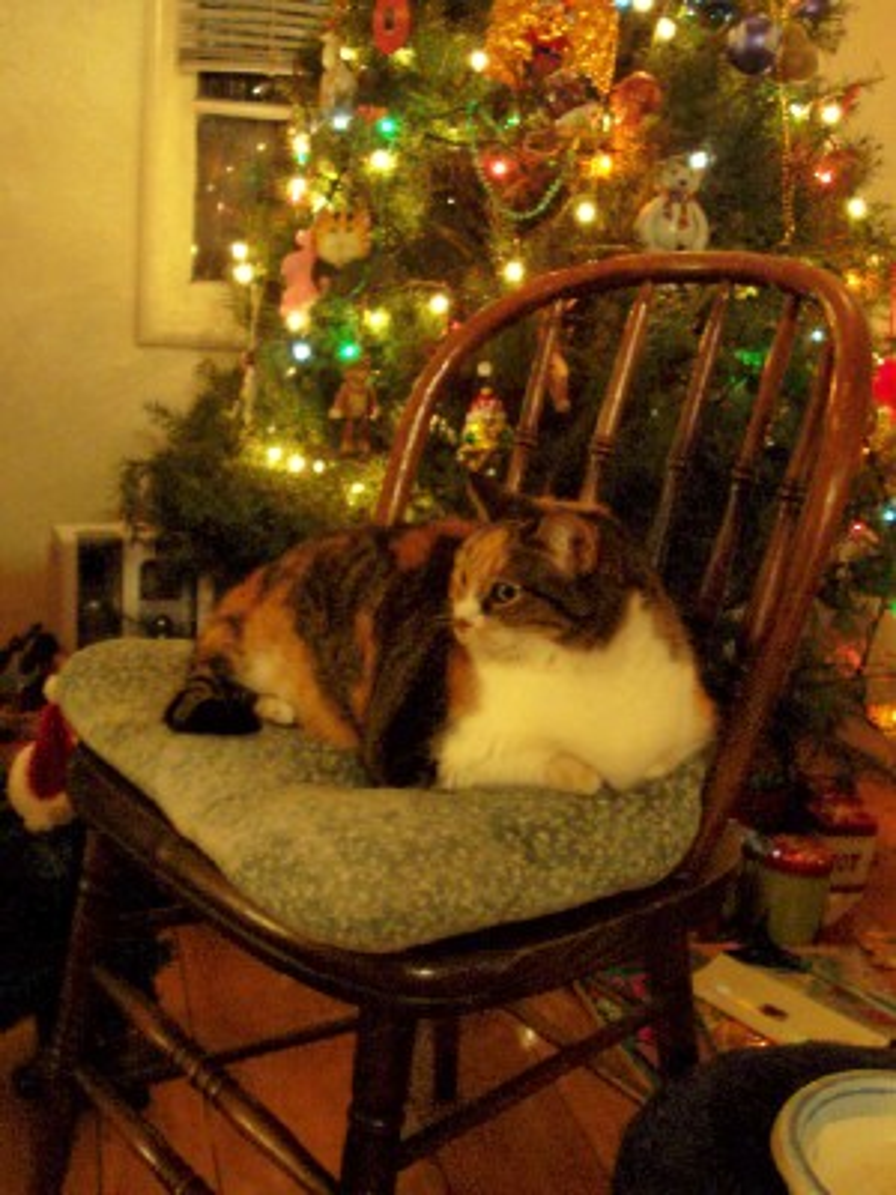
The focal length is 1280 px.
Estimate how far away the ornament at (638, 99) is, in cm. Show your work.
Edges: (634, 71), (634, 127)
Actual size ≈ 7.4 cm
Size in the image = 127 - 71 = 56 px
Depth = focal length * actual size / size in the image = 1280 * 7.4 / 56 = 169.1 cm
